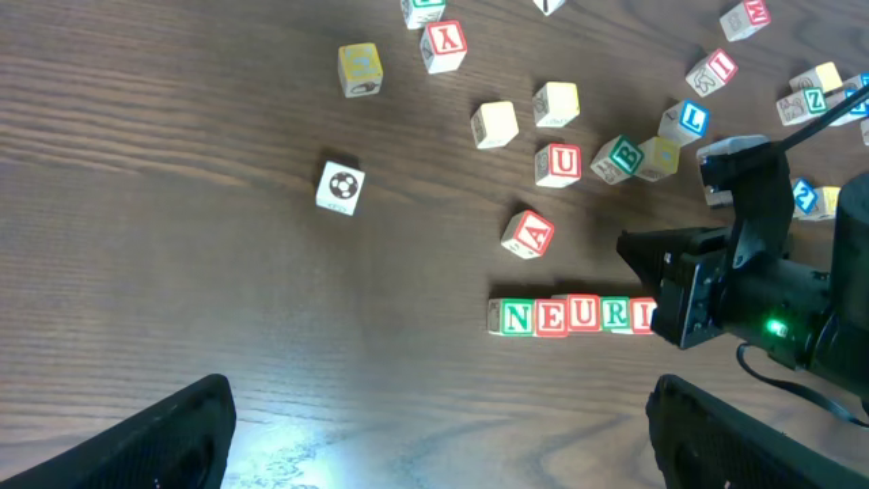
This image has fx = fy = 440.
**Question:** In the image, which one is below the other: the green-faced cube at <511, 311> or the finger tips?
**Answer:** the finger tips

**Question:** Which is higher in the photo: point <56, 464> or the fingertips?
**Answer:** the fingertips

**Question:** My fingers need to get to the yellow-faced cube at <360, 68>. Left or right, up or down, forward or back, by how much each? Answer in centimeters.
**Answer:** left by 6.3cm, up by 4.4cm, forward by 31.1cm

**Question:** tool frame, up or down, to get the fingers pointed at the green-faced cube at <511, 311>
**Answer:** down

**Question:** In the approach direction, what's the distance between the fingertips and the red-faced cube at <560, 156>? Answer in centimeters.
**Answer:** ~31.4cm

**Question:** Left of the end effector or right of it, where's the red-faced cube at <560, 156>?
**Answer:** right

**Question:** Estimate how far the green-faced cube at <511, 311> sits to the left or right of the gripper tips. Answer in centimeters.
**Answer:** right by 6.0cm

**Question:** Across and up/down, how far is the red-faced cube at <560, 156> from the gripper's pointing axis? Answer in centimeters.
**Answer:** right by 10.8cm, down by 2.9cm

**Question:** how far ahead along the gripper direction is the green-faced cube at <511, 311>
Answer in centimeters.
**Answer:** ~22.7cm

